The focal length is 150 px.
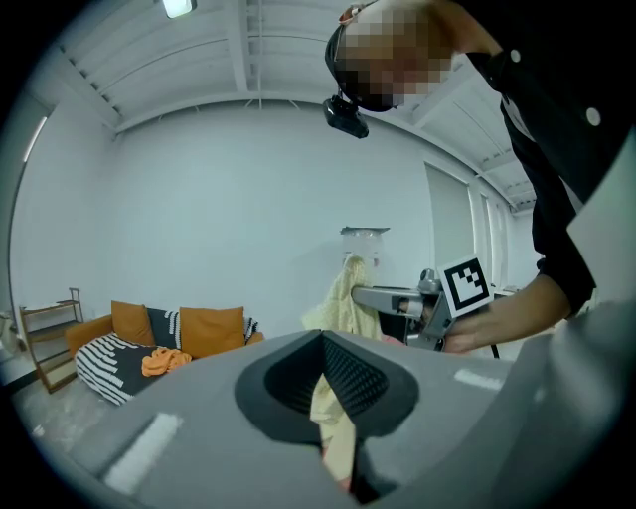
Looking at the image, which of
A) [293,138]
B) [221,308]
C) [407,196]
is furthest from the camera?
[407,196]

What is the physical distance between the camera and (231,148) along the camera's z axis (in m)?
1.020

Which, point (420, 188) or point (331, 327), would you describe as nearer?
point (331, 327)

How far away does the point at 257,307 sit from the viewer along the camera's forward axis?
106.8cm

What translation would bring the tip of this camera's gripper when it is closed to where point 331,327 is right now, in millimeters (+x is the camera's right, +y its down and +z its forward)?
(10, 54, 101)

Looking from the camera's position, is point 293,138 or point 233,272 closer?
point 233,272

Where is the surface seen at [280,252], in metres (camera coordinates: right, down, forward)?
(-0.291, -0.029, 1.109)

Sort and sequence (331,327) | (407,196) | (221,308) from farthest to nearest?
1. (407,196)
2. (221,308)
3. (331,327)

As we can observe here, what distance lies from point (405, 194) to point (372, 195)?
0.423 meters

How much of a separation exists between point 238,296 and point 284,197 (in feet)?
2.777

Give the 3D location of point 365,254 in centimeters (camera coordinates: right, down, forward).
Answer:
(29.0, -1.1, 92.1)

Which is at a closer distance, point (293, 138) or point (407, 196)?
point (293, 138)

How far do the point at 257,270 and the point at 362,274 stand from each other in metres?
0.999

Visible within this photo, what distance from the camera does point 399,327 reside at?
0.672 feet

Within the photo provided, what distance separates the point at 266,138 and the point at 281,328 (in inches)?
63.80

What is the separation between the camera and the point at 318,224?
3.830 ft

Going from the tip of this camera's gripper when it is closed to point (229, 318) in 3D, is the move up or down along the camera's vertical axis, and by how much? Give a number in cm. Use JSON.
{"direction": "down", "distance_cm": 36.5}

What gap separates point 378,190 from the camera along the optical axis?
4.202 feet

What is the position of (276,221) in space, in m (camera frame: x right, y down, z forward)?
(-0.325, -0.265, 1.103)

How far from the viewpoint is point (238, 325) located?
0.879m

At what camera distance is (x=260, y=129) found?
42.10 inches

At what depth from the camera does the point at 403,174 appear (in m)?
1.353

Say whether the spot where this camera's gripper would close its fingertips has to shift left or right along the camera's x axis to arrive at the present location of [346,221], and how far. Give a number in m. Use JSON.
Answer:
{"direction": "right", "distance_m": 0.216}

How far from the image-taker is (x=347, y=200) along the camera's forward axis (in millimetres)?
1217

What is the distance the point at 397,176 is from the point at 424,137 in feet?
2.578

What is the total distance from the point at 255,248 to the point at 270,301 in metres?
0.424

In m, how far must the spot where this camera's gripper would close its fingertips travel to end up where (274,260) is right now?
1.047
